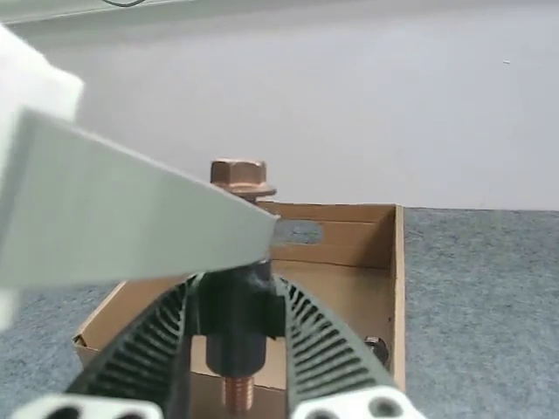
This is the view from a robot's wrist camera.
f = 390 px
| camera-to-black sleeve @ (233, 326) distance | 111 mm. |
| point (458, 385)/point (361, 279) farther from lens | Point (361, 279). |
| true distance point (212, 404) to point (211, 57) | 383 mm. |
